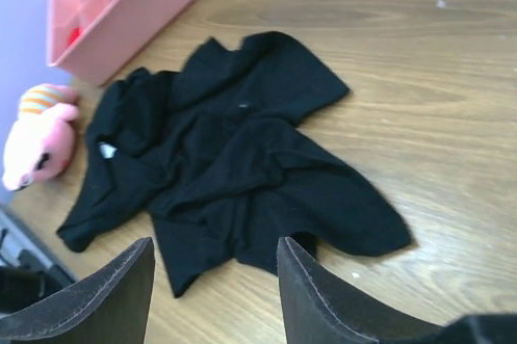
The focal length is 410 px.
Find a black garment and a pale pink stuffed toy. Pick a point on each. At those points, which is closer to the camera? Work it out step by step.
Black garment: pixel (211, 156), depth: about 41.7 cm
Pale pink stuffed toy: pixel (40, 140), depth: about 59.4 cm
Comparison: 41.7 < 59.4
Closer to the camera: black garment
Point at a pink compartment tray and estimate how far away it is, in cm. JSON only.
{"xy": [119, 8], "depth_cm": 55.8}
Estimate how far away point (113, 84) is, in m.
0.529
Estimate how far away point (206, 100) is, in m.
0.483
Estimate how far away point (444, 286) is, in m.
0.278
